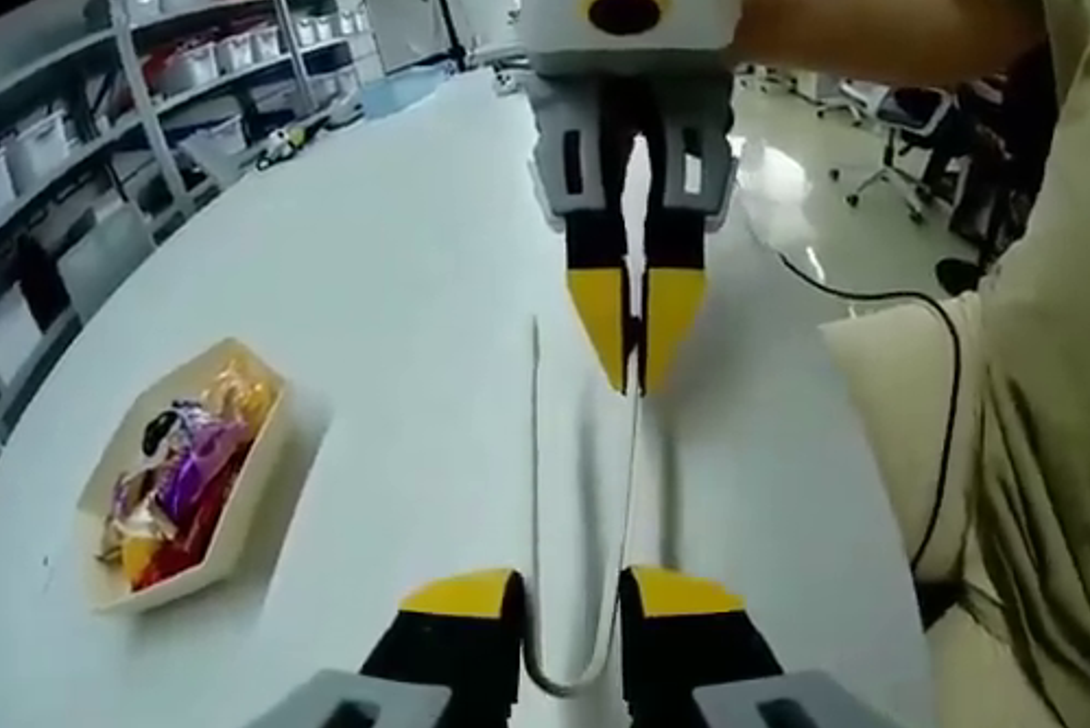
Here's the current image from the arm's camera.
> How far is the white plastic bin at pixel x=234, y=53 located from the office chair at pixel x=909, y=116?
3.611 m
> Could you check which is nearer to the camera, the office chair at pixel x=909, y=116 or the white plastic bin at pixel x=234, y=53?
the office chair
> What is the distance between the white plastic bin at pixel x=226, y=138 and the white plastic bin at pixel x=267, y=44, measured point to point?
0.754 m
